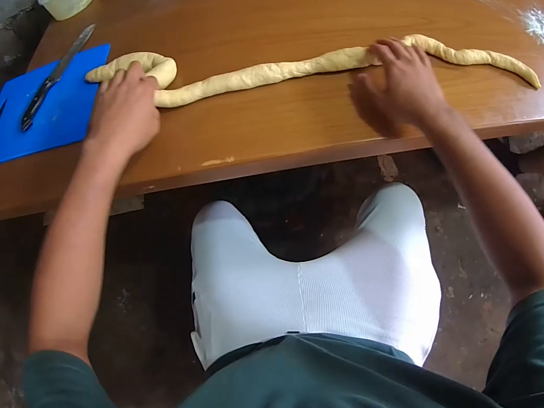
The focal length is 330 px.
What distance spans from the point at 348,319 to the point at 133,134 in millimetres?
442

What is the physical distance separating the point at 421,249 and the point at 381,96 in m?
0.35

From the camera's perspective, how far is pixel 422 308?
53.5 cm

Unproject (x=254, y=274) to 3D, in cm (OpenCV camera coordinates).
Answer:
(-3.4, 13.2, 60.3)

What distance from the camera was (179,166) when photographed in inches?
17.49

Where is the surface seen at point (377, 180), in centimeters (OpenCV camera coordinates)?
(41.9, -9.0, 124.0)

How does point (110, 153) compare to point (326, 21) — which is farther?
point (326, 21)

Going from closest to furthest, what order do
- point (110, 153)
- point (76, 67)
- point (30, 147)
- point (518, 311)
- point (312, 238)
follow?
point (518, 311)
point (110, 153)
point (30, 147)
point (76, 67)
point (312, 238)

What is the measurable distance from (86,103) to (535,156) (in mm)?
1374

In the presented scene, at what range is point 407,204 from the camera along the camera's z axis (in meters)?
0.65

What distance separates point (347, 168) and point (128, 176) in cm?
97.0

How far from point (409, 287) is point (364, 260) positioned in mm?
100

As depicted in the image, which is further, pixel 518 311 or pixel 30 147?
pixel 30 147

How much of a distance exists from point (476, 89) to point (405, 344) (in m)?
0.47

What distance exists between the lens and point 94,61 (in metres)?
0.53

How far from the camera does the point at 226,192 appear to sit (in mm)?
1223

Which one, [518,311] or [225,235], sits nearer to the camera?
[518,311]

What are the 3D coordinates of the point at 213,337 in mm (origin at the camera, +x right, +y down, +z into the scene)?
(-112, 243, 552)

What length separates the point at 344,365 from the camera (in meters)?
0.36

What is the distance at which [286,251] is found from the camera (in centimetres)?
119.7

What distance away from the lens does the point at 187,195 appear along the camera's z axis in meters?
1.32

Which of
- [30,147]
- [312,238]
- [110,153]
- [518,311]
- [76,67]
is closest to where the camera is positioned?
[518,311]

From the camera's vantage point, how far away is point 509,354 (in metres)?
0.23
